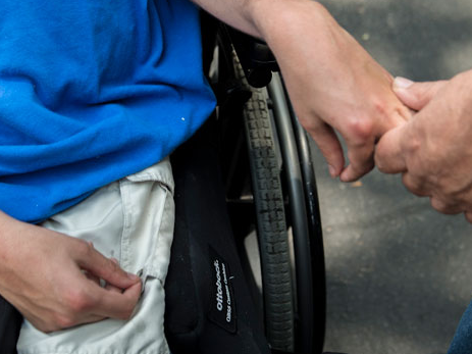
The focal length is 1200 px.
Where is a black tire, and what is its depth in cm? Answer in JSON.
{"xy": [270, 218], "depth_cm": 121.9}
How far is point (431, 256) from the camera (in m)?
1.661
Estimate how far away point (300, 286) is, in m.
1.201
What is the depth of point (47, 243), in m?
1.045
